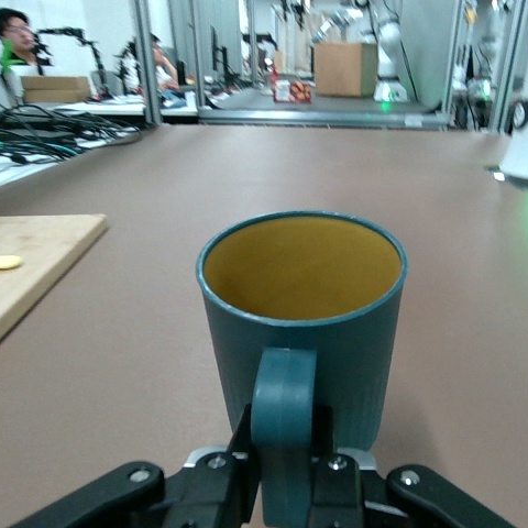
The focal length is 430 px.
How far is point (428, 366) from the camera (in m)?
0.307
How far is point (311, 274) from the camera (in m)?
0.205
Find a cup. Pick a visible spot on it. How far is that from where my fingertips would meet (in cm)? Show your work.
Where the fingertips would meet: pixel (286, 429), depth ≈ 16.4 cm
Cup: pixel (301, 286), depth ≈ 20.8 cm
Forward = object depth − fingertip depth = 20.8 − 16.4 = 4.4 cm
Right of the fingertips ≈ 0.5 cm
Down from the fingertips ≈ -5.4 cm
Total distance = √(forward² + right² + down²) = √(4.4² + 0.5² + (-5.4)²) = 7.0 cm
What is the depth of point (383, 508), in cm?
10.6
